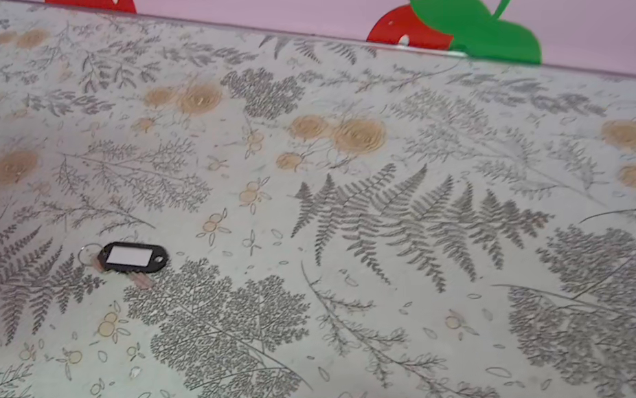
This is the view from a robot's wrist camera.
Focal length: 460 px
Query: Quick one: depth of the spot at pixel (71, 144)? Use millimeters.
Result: 382 mm
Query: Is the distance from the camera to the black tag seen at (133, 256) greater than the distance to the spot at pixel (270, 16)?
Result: nope
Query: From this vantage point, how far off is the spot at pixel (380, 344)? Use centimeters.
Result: 25.8 cm
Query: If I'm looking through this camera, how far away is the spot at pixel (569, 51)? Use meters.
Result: 0.449 m
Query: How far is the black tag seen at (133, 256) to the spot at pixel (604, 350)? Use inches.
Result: 10.7 in
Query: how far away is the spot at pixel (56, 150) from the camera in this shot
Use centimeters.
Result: 37.7 cm
